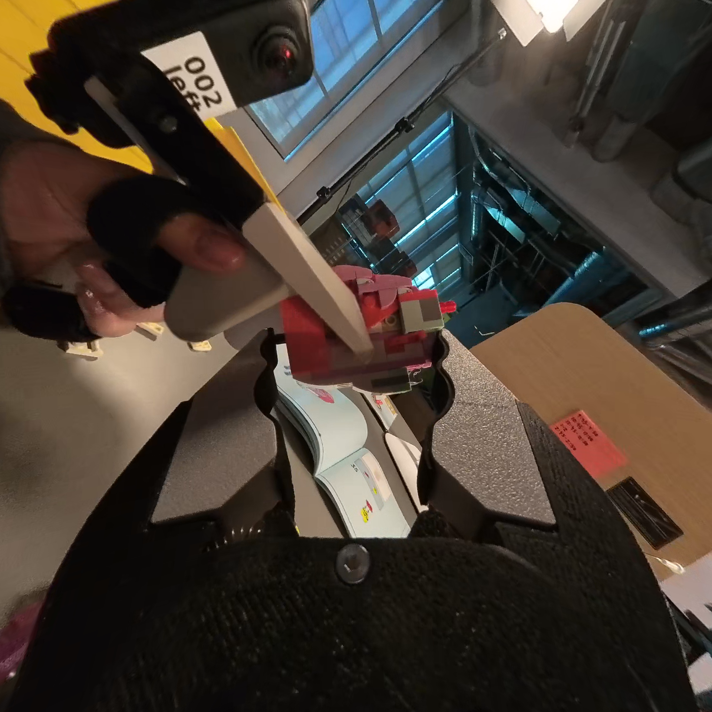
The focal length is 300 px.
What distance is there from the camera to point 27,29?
185 mm

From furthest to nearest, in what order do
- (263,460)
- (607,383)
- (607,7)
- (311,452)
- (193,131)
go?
(607,7)
(607,383)
(311,452)
(193,131)
(263,460)

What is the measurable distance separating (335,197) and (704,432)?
374.7 cm

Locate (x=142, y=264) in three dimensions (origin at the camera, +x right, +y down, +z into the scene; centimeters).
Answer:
(-7.4, -3.2, 10.4)

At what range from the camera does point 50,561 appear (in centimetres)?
10.3

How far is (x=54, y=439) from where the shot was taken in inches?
4.90

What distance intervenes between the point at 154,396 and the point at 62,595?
0.145 m

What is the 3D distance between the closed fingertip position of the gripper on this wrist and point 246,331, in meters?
0.059

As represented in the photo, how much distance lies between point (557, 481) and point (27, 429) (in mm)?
184

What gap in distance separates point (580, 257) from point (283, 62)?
4.548 m

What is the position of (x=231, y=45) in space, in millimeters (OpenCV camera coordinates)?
(-56, -139, 134)

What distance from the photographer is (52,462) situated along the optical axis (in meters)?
0.119

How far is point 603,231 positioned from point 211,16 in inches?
126.45

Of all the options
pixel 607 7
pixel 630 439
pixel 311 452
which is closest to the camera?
pixel 311 452

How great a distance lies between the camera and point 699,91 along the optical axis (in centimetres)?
193.0

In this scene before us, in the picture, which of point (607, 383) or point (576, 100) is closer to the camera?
point (607, 383)

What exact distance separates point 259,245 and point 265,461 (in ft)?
0.225

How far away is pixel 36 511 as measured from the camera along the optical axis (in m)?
0.107

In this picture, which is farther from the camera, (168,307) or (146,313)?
(146,313)

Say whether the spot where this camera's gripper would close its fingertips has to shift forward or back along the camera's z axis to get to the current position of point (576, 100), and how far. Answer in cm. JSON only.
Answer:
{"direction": "forward", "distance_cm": 242.5}

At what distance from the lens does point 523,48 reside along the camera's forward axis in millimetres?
2735

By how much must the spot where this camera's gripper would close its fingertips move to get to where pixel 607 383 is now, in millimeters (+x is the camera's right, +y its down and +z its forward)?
(358, 53, 272)

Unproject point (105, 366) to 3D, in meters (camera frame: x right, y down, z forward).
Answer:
(-0.136, 0.006, 0.162)

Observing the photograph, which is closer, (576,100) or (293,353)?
(293,353)

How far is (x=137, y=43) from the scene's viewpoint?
123mm

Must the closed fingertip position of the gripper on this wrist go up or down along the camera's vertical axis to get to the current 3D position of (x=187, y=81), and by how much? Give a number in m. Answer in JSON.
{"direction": "up", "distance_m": 0.117}

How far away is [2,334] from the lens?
0.132 meters
